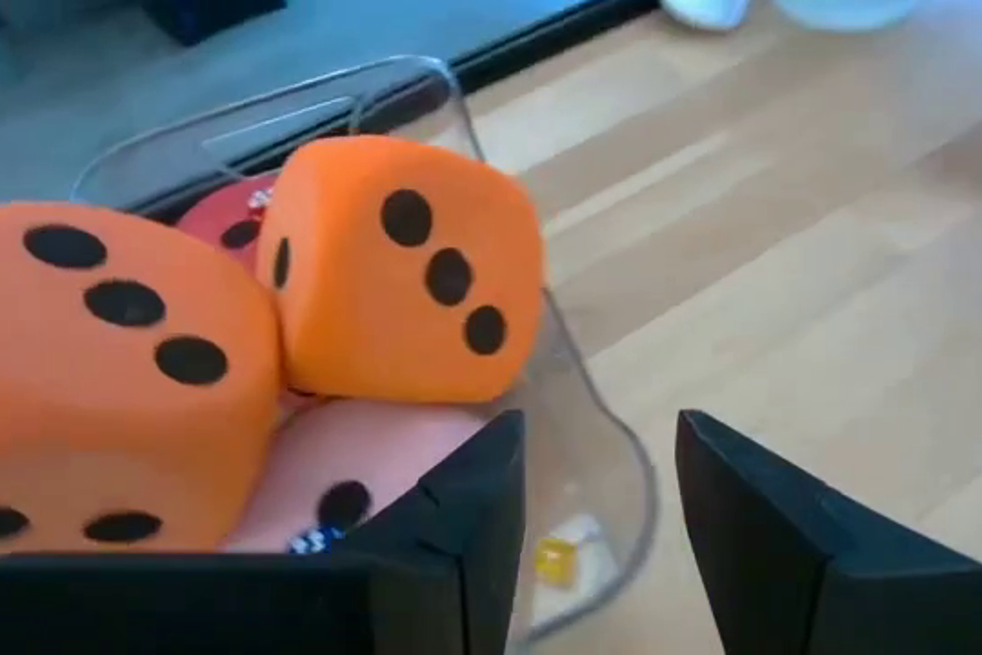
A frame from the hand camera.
> Which vertical direction, in this photo, should the gripper move to put distance between itself and the dice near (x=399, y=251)?
down
> Seen in this image, does the gripper lie right or left of the pink die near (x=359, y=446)?
right
> Seen in this image, does the gripper lie right or left of the dice?
right
> Using the pink die as the origin, is the dice up or down along the image's vertical axis?
up
